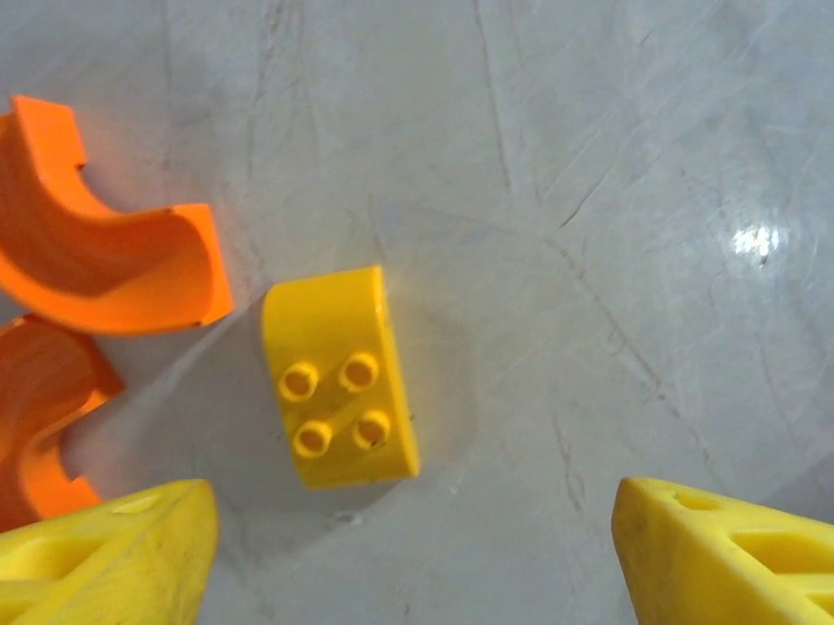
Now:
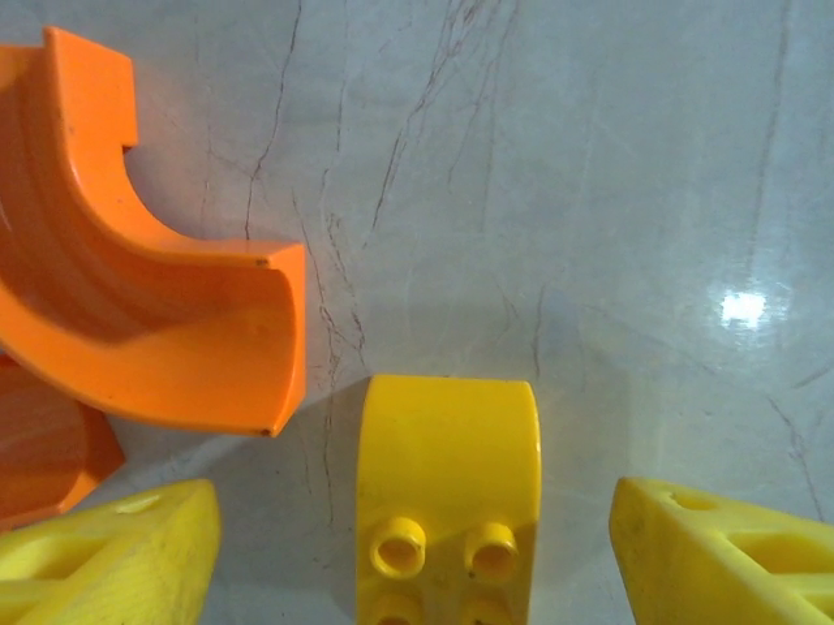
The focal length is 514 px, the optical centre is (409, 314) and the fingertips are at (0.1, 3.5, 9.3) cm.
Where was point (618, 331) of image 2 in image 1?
[428, 215]
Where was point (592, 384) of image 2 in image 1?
[422, 257]
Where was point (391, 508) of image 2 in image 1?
[289, 358]
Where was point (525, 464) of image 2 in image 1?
[369, 311]
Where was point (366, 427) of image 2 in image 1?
[266, 313]
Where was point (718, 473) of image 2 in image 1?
[529, 302]
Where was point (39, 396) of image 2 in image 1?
[50, 342]
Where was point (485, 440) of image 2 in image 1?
[343, 303]
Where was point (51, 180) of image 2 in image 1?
[35, 194]
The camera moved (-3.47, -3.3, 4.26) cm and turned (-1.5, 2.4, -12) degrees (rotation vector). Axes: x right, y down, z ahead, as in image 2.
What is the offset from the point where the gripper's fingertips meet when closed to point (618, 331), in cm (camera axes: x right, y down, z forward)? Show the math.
Same point in image 1: (428, 215)
Lens distortion: small
With the camera's turn undone = (428, 215) rotated by (1.5, -2.4, 12) degrees = (428, 205)
Shift in x = 428 - 618 = -190 px
Pixels from centre = 428 - 409 = 19 px
Depth = (focal length * move right - pixels from centre * move ahead) / shift = (514 * (-3.47) - 19 * 4.26) / (-190) = (-1783.58 - 80.94) / (-190) = -1864.52 / (-190) = 9.8 cm
Right of the camera = (x - centre x) * depth / focal length = (618 - 409) * 9.8 / 514 = 4.0 cm
Down from the camera = (y - centre y) * depth / focal length = (331 - 314) * 9.8 / 514 = 0.3 cm
From the fingertips = (right, down, depth) - fingertips = (4.0, 0.3, 9.8) - (0.1, 3.5, 9.3) = (3.9, -3.2, 0.5) cm
Between the fingers? no
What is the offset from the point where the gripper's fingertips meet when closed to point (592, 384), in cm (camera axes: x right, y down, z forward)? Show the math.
Same point in image 1: (422, 257)
Lens distortion: small
With the camera's turn undone = (422, 257) rotated by (1.5, -2.4, 12) degrees = (414, 245)
Shift in x = 414 - 592 = -178 px
Pixels from centre = 414 - 409 = 5 px
Depth = (focal length * move right - pixels from centre * move ahead) / shift = (514 * (-3.47) - 5 * 4.26) / (-178) = (-1783.58 - 21.3) / (-178) = -1804.88 / (-178) = 10.1 cm
Right of the camera = (x - centre x) * depth / focal length = (592 - 409) * 10.1 / 514 = 3.6 cm
Down from the camera = (y - centre y) * depth / focal length = (384 - 314) * 10.1 / 514 = 1.4 cm
From the fingertips = (right, down, depth) - fingertips = (3.6, 1.4, 10.1) - (0.1, 3.5, 9.3) = (3.5, -2.1, 0.8) cm
Between the fingers? no
